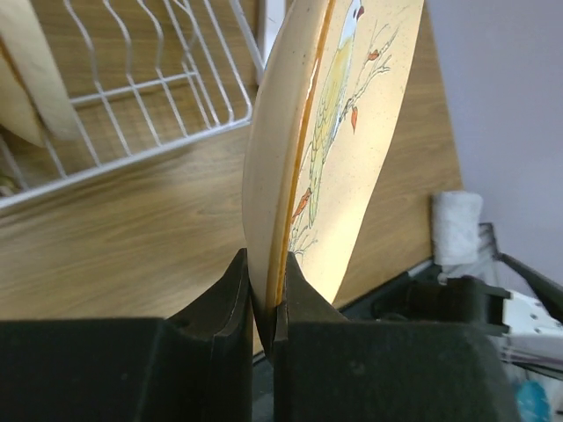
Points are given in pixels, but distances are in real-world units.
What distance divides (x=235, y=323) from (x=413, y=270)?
1.945 feet

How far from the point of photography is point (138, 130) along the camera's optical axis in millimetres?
357

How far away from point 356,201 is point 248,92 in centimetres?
27.4

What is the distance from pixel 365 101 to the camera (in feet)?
0.612

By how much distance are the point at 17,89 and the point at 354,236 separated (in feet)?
0.690

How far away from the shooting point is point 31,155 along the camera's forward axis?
30.3cm

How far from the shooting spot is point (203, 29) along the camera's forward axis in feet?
1.338

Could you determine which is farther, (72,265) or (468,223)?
(468,223)

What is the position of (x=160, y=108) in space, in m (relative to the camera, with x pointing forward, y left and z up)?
(0.372, 0.134, 0.116)

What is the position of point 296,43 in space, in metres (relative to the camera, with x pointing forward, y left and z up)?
(0.081, -0.003, 0.040)

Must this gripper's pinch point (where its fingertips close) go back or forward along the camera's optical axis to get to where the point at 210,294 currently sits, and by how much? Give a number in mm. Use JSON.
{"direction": "back", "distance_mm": 54}

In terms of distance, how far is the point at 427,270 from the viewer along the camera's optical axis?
24.75 inches

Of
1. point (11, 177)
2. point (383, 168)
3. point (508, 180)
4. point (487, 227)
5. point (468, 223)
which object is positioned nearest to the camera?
point (11, 177)

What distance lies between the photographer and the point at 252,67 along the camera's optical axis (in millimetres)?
443

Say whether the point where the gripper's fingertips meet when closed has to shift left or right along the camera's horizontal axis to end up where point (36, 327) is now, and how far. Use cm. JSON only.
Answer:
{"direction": "left", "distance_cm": 1.8}

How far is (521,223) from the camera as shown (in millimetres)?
705

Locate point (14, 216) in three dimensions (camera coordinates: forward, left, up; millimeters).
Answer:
(295, 233, -1)

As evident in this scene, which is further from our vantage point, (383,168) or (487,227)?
(487,227)

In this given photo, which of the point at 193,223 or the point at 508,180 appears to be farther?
the point at 508,180

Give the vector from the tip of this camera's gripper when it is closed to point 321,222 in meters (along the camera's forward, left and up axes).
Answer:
(0.037, -0.027, 0.015)

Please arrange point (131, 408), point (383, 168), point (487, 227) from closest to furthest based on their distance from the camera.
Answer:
1. point (131, 408)
2. point (383, 168)
3. point (487, 227)

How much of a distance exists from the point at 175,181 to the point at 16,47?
223 millimetres

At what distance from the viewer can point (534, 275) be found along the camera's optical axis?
226 mm

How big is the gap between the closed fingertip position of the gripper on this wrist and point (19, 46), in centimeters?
15.2

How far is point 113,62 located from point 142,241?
0.606 feet

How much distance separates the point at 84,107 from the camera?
32.9 cm

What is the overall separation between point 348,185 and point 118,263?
25.1 centimetres
